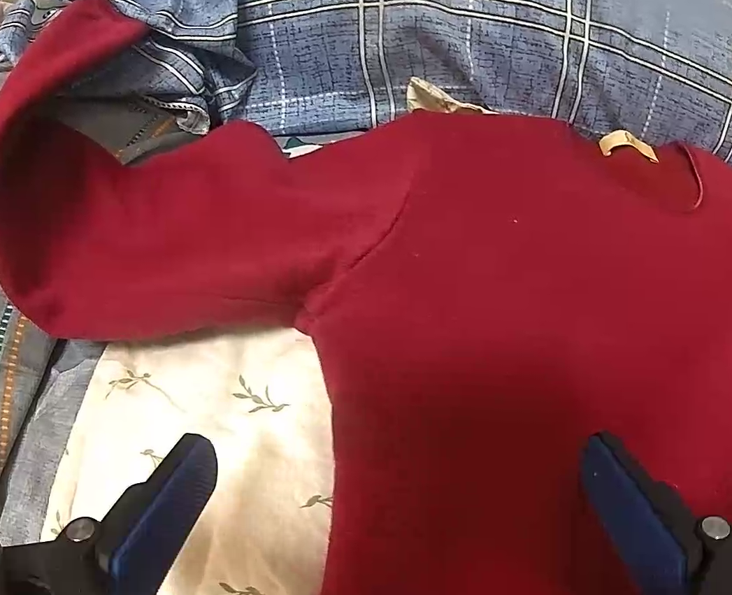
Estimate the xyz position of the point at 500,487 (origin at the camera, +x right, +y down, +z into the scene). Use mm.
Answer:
(40, 58, 117)

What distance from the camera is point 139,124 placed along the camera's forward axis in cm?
26.0

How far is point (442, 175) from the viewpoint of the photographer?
8.55 inches

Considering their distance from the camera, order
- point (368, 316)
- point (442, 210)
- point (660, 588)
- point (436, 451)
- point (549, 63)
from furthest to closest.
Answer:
point (549, 63)
point (442, 210)
point (368, 316)
point (436, 451)
point (660, 588)

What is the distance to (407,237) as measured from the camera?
0.183 meters

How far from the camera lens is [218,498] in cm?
13.1

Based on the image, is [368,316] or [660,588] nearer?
[660,588]

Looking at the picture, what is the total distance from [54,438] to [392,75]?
311mm

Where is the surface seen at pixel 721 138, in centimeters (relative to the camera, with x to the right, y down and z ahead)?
(28.0, -13.4, 24.0)

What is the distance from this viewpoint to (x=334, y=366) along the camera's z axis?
14.6cm

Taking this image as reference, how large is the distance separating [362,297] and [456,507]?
3.28 inches

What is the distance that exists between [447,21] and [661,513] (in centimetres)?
30.0

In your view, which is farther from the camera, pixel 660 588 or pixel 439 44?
pixel 439 44

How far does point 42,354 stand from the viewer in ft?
0.580

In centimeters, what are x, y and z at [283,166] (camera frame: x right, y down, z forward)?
(-4.4, -6.8, 21.5)

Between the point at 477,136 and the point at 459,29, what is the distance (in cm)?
8.8

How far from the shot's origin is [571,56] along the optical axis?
9.64 inches

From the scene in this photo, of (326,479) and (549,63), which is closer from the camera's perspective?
(326,479)

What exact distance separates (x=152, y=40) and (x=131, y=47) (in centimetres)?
3.4

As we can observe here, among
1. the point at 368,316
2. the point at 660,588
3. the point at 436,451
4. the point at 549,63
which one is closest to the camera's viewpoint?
the point at 660,588

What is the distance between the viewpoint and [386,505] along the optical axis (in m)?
0.117

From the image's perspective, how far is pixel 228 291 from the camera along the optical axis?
0.560 feet
